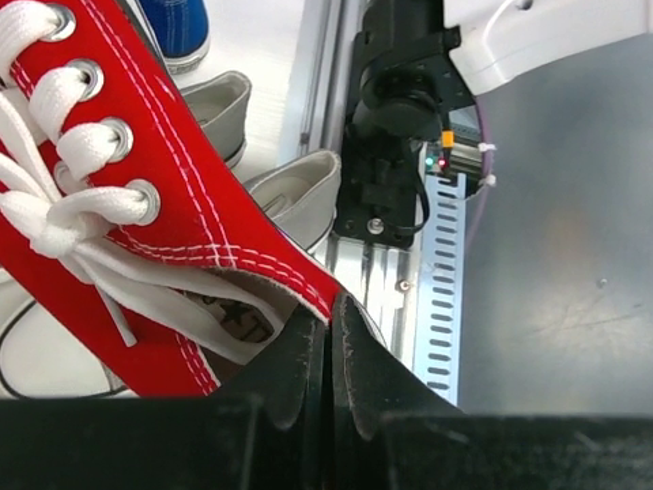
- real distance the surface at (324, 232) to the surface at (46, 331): 19.6 centimeters
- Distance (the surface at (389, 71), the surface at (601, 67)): 35.9 centimeters
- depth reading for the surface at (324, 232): 40.1 centimeters
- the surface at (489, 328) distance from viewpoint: 43.9 centimeters
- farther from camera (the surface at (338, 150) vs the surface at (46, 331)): the surface at (338, 150)
